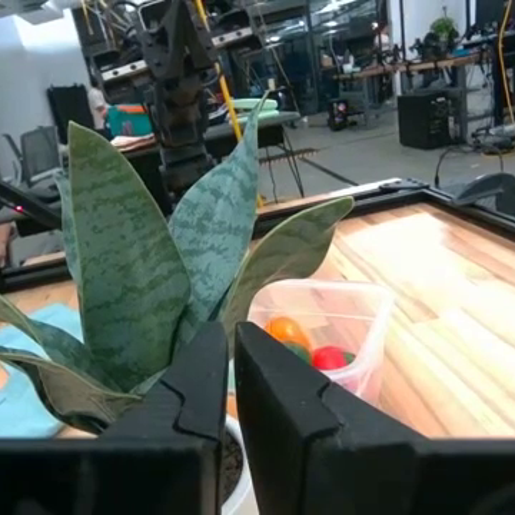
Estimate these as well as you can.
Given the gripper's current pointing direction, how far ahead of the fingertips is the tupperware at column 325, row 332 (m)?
0.241 m from the fingertips.
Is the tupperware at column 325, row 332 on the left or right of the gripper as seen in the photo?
right
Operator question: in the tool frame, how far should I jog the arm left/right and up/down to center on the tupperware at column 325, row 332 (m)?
You'd move 0.099 m right and 0.134 m down.
